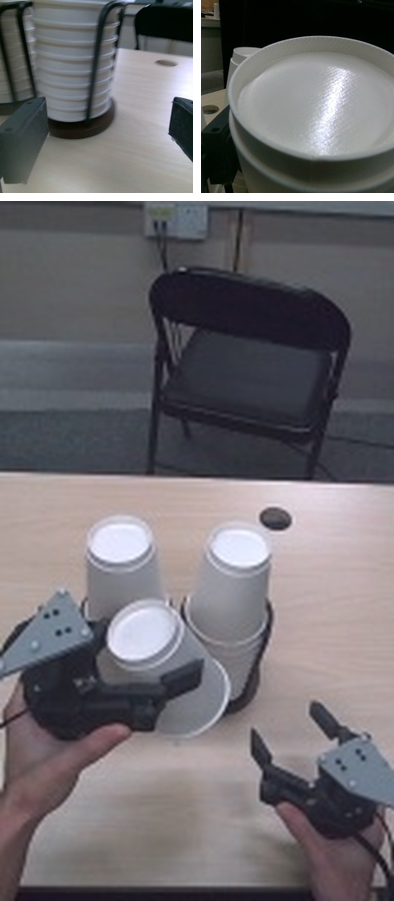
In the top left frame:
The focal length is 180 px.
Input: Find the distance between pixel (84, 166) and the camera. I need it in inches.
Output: Approximately 6.2 in.
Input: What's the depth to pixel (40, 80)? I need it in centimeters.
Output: Close to 18.0 cm.
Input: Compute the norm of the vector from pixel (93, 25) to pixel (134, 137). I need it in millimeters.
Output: It comes to 124 mm.
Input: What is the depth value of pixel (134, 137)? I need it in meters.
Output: Approximately 0.195 m.
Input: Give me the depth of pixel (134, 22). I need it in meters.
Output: It's roughly 0.990 m from the lens.
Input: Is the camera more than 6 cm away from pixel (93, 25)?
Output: Yep
